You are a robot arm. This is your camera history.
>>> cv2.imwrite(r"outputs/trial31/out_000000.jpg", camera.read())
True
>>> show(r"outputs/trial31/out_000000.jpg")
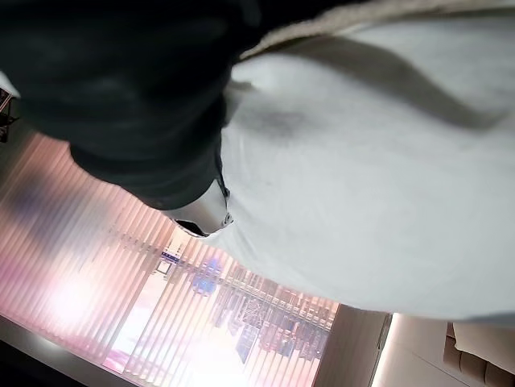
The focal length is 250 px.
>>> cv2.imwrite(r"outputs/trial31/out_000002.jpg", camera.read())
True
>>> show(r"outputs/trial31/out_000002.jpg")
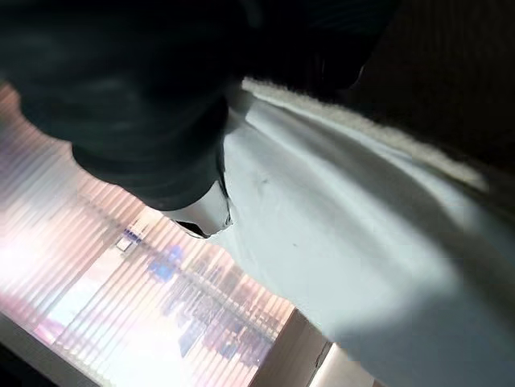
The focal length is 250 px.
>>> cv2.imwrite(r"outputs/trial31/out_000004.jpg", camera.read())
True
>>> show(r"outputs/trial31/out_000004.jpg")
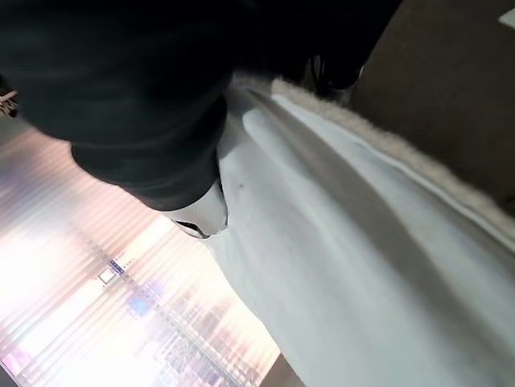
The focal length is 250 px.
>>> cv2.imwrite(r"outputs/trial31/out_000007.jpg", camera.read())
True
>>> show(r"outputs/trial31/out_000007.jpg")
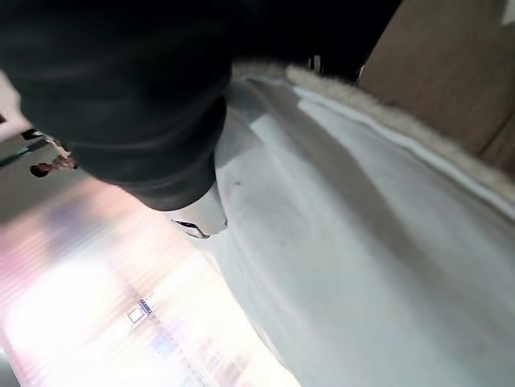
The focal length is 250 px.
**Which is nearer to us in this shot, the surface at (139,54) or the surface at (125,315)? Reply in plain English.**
It's the surface at (139,54).

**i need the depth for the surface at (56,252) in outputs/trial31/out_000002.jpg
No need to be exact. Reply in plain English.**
Maybe 1.2m.

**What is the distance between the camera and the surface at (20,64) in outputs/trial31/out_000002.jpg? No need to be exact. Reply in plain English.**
I'd say 0.1m.

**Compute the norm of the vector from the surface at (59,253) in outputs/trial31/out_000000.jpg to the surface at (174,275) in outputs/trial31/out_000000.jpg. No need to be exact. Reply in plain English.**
Roughly 0.6m in a straight line.

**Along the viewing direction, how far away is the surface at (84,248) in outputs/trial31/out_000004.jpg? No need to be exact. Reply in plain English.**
It's roughly 1.3m from the lens.

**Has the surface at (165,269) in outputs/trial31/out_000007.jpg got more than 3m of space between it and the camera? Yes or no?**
no

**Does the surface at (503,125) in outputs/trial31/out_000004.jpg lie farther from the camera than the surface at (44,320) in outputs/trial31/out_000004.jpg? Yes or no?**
no

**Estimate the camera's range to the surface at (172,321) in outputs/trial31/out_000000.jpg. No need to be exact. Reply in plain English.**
That's 1.2m.

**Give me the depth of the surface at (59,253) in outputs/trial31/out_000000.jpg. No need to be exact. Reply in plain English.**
Depth: 1.3m.

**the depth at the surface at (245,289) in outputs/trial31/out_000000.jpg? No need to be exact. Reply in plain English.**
1.3m, roughly.

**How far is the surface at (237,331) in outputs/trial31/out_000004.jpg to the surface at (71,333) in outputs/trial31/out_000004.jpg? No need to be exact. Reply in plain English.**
Looks like 0.7m.

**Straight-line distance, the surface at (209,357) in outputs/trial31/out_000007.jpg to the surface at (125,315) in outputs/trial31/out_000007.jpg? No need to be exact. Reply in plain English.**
approx 0.5m

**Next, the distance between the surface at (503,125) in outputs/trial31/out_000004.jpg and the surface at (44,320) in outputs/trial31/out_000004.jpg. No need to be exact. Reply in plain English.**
Roughly 1.6m.

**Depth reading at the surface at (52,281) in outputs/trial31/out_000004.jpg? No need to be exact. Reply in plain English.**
1.2m or so.

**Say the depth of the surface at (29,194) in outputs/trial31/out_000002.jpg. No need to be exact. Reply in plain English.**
Its depth is about 1.2m.

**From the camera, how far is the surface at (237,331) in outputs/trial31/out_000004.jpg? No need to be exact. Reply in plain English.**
1.2m.

